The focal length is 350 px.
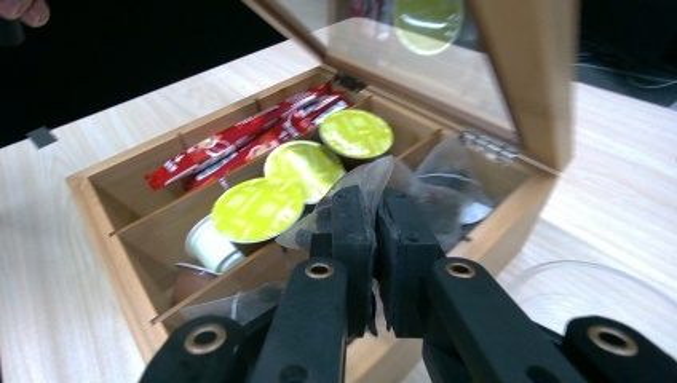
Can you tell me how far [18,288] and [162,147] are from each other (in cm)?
15.4

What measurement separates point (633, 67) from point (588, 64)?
0.183 m

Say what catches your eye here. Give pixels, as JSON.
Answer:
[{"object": "clear tea-bag wrapper", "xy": [376, 179]}]

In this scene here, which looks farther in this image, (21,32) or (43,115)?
(43,115)

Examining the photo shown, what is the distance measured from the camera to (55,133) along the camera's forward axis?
0.414 m

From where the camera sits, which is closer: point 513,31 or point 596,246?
point 513,31

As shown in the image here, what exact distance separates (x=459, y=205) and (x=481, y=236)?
33mm

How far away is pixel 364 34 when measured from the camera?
24.6 centimetres

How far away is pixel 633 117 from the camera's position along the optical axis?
37.2cm

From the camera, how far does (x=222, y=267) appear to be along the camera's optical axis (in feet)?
0.685

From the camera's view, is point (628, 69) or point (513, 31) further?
point (628, 69)

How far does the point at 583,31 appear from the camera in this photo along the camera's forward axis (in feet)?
5.824

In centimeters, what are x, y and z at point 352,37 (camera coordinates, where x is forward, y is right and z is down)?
(26.2, 1.1, -11.7)

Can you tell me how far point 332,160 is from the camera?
241 mm

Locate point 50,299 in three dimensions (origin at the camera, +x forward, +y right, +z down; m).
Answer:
(0.254, -0.212, 0.079)

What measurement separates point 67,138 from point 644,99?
2.050 m

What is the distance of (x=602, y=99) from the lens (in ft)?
1.310

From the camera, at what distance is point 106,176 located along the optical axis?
0.242 m
